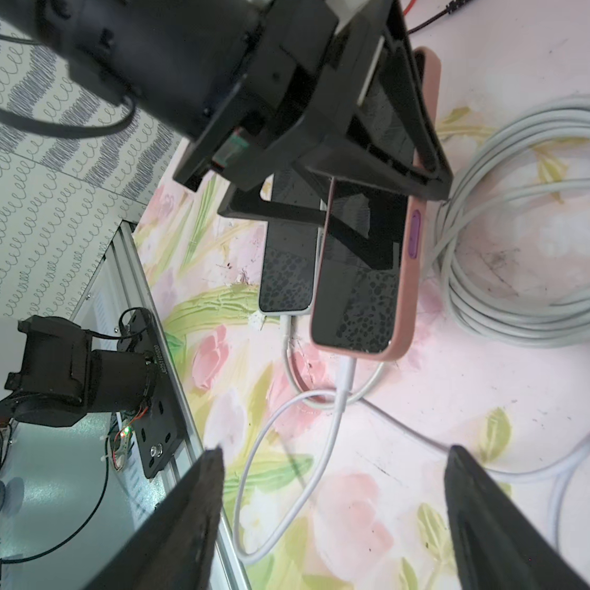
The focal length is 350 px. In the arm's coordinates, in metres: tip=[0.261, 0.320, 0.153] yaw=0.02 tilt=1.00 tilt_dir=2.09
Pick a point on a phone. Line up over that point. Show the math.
Phone: at (371, 243)
Where the gripper would land: (476, 441)
Offset right in the image ≈ -0.018 m
Offset up in the image ≈ 0.088 m
Image right, in the arm's axes = (cos(yaw), sin(yaw)) = (cos(0.02), sin(0.02)) = (1.000, 0.020)
Image up, in the arm's axes = (-sin(yaw), cos(yaw)) = (-0.020, 1.000)
Move = offset right * image right + offset up * image up = -0.018 * (1.000, 0.020) + 0.088 * (-0.020, 1.000) = (-0.020, 0.088) m
Goal = tip + move = (0.261, 0.320) + (-0.020, 0.088) = (0.241, 0.408) m
Length of the move = sqrt((-0.020)^2 + 0.088^2) = 0.090 m
Lined up before the move (within 0.02 m)? 0.090 >= 0.02, so no
